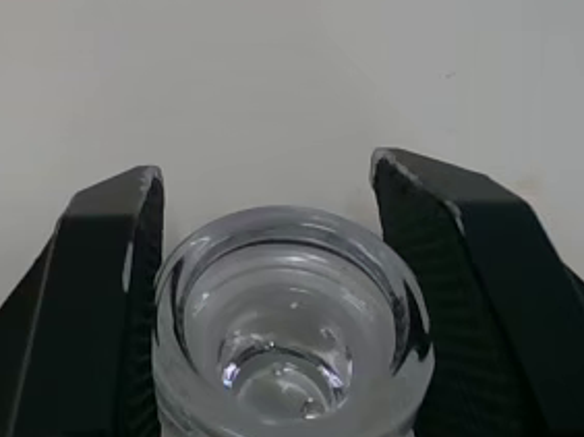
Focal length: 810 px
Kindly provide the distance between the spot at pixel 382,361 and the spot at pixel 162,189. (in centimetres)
About 3.4 centimeters.
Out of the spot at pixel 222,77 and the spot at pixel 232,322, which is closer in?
The spot at pixel 232,322.
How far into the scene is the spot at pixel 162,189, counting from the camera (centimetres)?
About 9.8 centimeters.
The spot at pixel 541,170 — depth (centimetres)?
About 13.8 centimeters.
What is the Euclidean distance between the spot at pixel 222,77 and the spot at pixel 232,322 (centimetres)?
About 6.7 centimeters.
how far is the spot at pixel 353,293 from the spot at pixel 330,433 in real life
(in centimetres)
About 1.6 centimeters.
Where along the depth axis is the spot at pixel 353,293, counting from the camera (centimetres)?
About 8.7 centimeters.
